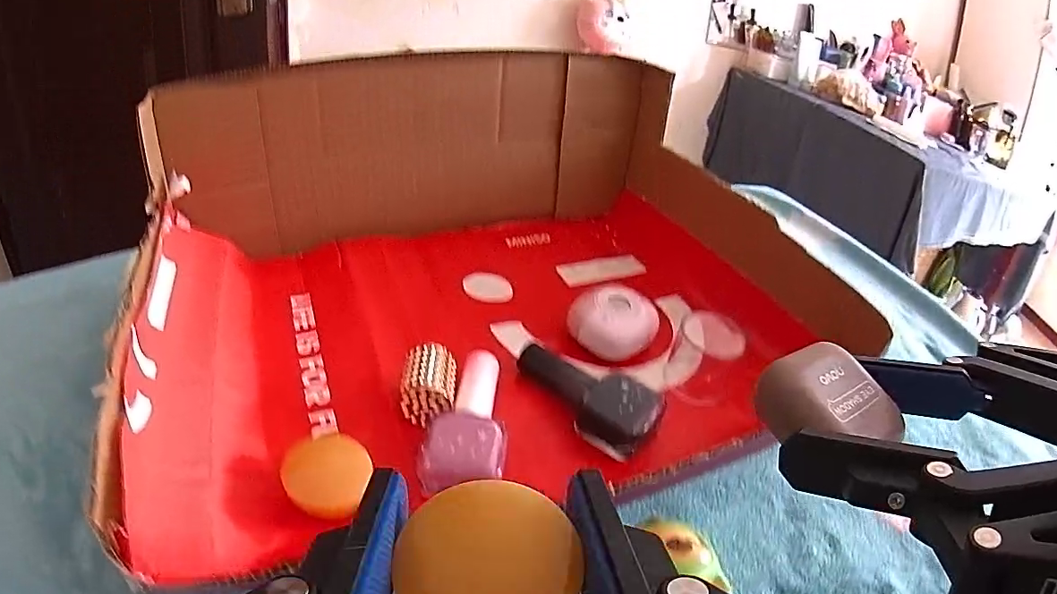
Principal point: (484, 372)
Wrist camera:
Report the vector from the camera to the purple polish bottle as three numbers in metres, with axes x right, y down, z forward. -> (-0.007, 0.042, 0.223)
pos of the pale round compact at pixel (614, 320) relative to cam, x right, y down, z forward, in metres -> (0.071, -0.013, 0.293)
